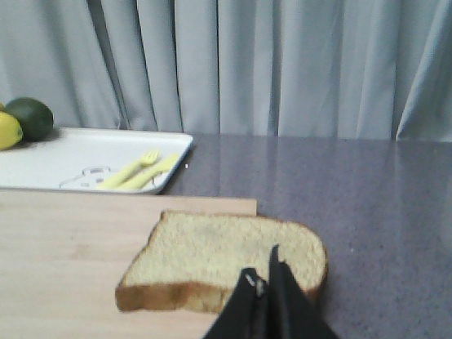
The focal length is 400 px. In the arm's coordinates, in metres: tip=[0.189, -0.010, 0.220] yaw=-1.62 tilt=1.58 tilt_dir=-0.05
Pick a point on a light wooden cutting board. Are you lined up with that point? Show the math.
Light wooden cutting board: pixel (69, 245)
Where the gripper would land if lowered vertically: below the picture
Error right in the picture ≈ -0.163 m
Error up in the picture ≈ 0.201 m
Picture right, in the arm's axes = (cos(yaw), sin(yaw)) = (cos(-1.62), sin(-1.62)) = (-0.049, -0.999)
Picture up, in the arm's axes = (-sin(yaw), cos(yaw)) = (0.999, -0.049)
Move = error right * picture right + error up * picture up = -0.163 * (-0.049, -0.999) + 0.201 * (0.999, -0.049) = (0.209, 0.153) m
Goal = tip + move = (0.189, -0.010) + (0.209, 0.153) = (0.398, 0.143) m
Distance to move = sqrt(0.209^2 + 0.153^2) = 0.259 m
Lined up (within 0.02 m)? 0.259 >= 0.02, so no
